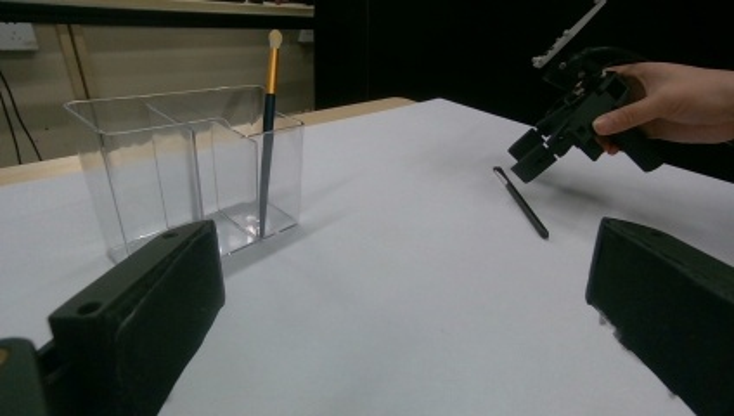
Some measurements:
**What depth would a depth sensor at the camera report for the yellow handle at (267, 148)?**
Close to 25.3 centimeters.

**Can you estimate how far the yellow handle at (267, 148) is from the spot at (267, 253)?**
~7.8 centimeters

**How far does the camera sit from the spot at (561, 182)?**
Around 45.8 centimeters.

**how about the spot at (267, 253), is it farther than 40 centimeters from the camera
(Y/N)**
N

